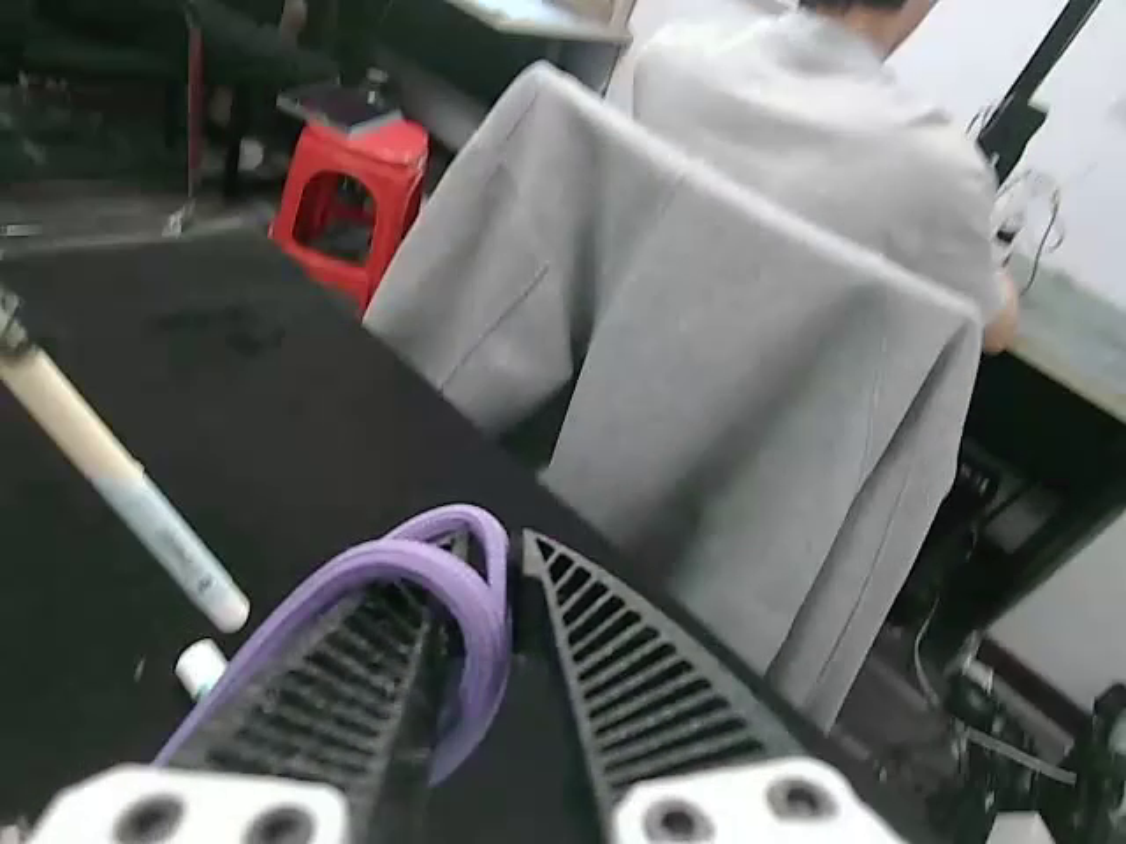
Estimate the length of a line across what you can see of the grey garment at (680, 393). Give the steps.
True size ≈ 48.9 cm
Edges: (407, 240), (924, 531)
Size in pixels = √((924 - 407)² + (531 - 240)²) = 593 px
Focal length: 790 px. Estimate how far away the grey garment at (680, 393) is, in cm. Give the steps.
Distance from the camera = focal length · true size / size in pixels = 790 · 48.9 / 593 = 65.1 cm
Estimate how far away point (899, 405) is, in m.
0.566
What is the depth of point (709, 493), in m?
0.674
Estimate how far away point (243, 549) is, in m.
0.496
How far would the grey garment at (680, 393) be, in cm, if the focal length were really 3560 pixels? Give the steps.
Distance from the camera = focal length · true size / size in pixels = 3560 · 48.9 / 593 = 293.6 cm
